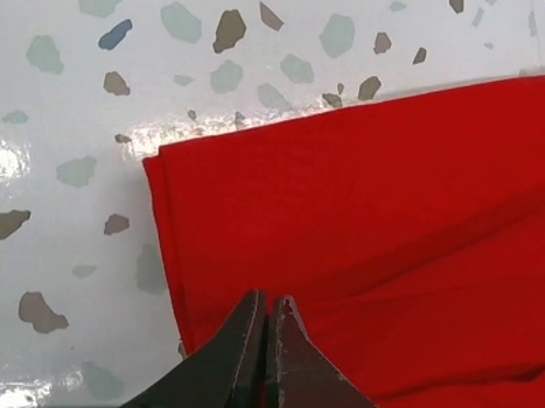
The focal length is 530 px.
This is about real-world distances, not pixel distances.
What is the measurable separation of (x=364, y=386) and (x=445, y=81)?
0.488ft

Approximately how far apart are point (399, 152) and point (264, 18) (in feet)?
0.276

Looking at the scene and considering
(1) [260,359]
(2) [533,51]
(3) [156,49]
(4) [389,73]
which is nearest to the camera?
(1) [260,359]

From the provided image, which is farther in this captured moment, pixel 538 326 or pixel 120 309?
pixel 538 326

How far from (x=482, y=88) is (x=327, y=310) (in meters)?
0.132

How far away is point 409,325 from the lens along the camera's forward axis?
0.241 meters

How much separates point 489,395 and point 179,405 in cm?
22.2

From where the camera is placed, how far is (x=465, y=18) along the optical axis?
0.851 feet

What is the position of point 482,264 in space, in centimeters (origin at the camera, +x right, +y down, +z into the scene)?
(10.2, 2.9, 25.2)

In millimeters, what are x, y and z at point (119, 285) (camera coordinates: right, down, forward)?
(-60, 32, 211)

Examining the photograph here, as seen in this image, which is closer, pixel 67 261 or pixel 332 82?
pixel 67 261

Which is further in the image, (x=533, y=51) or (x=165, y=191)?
(x=533, y=51)

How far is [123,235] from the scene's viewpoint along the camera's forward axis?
0.212 m

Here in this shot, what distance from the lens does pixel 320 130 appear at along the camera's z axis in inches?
9.21

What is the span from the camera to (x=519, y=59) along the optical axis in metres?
0.267

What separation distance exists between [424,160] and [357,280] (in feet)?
0.210

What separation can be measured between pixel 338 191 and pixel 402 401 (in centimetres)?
10.1

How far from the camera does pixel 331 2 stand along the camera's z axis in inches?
9.47

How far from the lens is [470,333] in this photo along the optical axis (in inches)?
9.77

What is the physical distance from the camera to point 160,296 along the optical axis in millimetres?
215

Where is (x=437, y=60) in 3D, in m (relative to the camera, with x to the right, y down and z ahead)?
(0.080, -0.069, 0.254)

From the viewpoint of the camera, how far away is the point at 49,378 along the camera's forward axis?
7.98 inches

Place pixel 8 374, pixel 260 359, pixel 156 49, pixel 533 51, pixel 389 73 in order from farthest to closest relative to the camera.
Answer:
pixel 533 51 → pixel 389 73 → pixel 156 49 → pixel 8 374 → pixel 260 359
